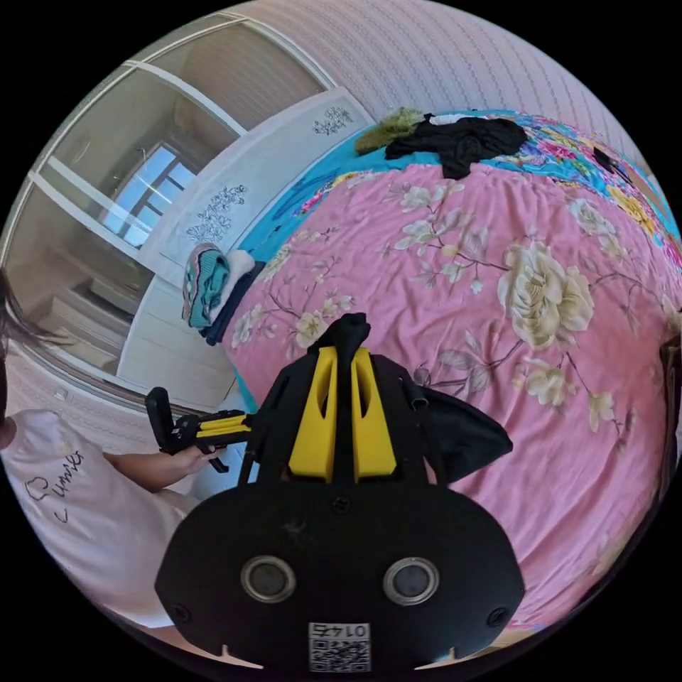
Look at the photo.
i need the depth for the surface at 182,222 around 726 mm
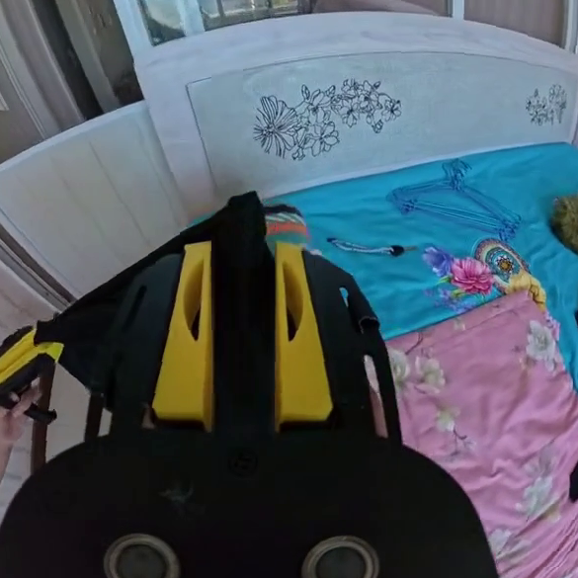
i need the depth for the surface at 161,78 around 490 mm
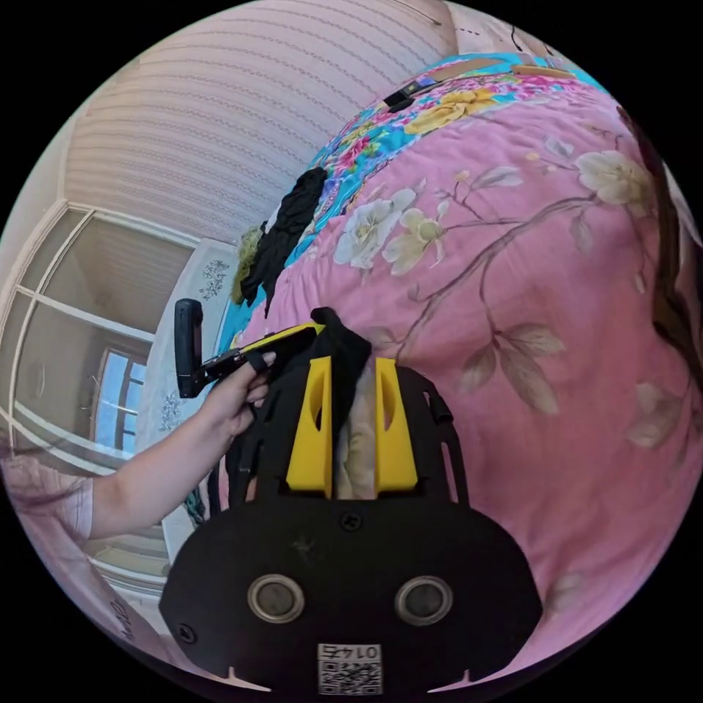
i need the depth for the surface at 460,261 around 133 mm
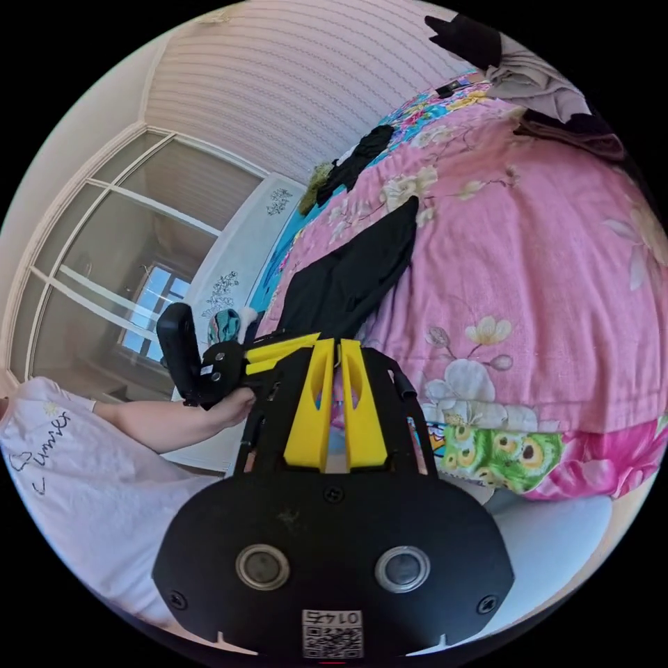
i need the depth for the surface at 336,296 around 389 mm
